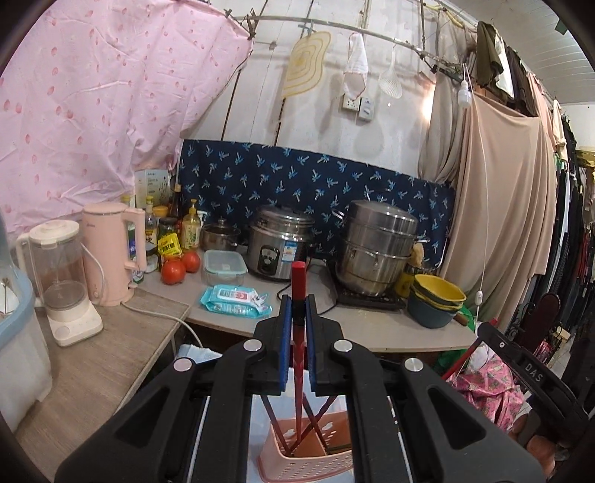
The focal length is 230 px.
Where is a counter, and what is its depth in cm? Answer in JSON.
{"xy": [372, 327], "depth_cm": 67.7}
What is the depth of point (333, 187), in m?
1.037
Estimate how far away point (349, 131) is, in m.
1.079
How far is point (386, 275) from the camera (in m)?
0.760
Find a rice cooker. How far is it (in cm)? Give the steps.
Location: (281, 246)
Opposite edges: (249, 239), (308, 248)
Size in the image = √((308 - 249)² + (248 - 239)²) = 60 px
Real size ≈ 22.4 cm
Distance from the camera = focal length × real size / size in the image = 230 × 22.4 / 60 = 85.9 cm
